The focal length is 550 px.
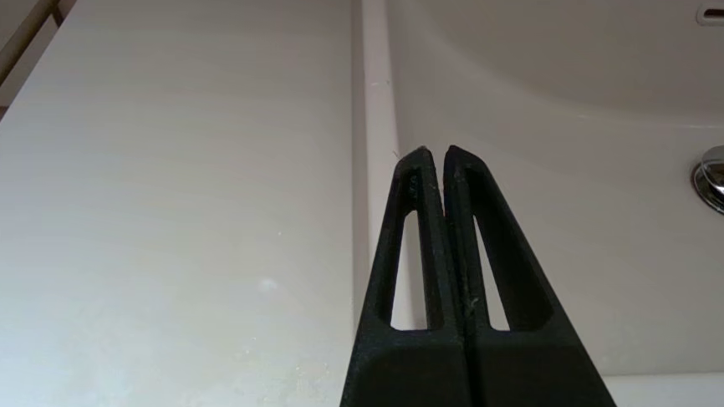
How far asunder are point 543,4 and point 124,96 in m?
0.323

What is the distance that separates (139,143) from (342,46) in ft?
0.564

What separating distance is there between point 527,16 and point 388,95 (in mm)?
205

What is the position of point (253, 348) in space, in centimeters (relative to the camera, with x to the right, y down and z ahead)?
(-5.1, 6.9, 26.3)

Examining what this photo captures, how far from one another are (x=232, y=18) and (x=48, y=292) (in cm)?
26.6

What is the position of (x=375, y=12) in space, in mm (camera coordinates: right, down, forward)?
(9, -124, 352)

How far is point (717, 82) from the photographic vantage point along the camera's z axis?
0.455 m

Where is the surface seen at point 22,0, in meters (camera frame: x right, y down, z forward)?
(-0.362, -0.217, 0.590)

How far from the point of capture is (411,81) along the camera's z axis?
1.341 ft

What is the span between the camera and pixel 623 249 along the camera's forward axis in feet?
1.261

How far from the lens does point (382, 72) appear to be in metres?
0.307

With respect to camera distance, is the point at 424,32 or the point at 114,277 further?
the point at 424,32

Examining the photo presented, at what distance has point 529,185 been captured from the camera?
0.415 m

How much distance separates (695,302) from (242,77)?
0.355m

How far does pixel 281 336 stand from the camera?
10.51 inches

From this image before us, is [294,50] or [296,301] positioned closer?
[296,301]

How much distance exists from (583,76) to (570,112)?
0.033 m

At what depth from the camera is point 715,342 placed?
33.9cm

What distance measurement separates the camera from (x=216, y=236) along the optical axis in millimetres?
305

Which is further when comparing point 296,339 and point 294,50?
point 294,50

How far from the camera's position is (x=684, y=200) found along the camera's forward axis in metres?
0.422
